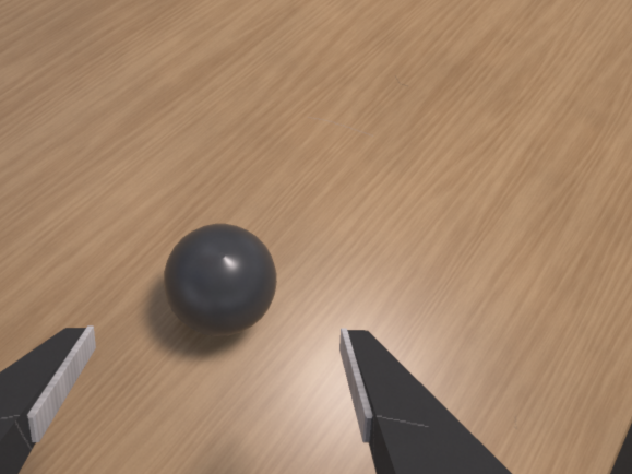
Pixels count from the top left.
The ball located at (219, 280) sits 16 centimeters from the camera.
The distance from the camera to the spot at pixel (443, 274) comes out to 22 centimeters.
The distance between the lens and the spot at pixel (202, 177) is 23 centimeters.
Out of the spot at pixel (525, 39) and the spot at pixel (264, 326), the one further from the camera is the spot at pixel (525, 39).
